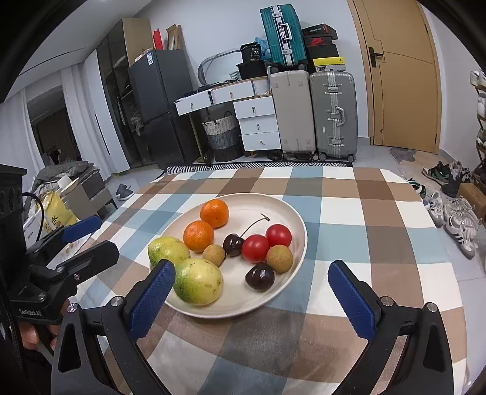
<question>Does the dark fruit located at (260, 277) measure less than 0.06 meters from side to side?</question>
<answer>yep</answer>
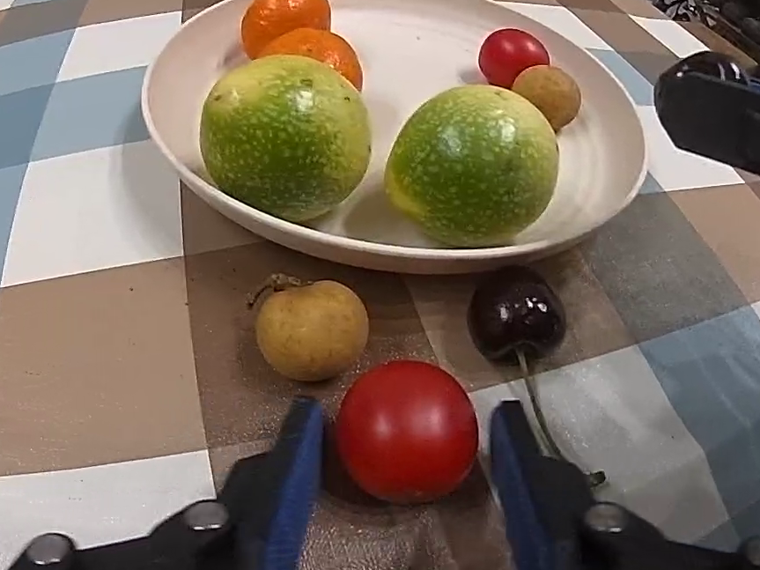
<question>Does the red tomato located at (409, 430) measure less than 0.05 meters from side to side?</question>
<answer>yep</answer>
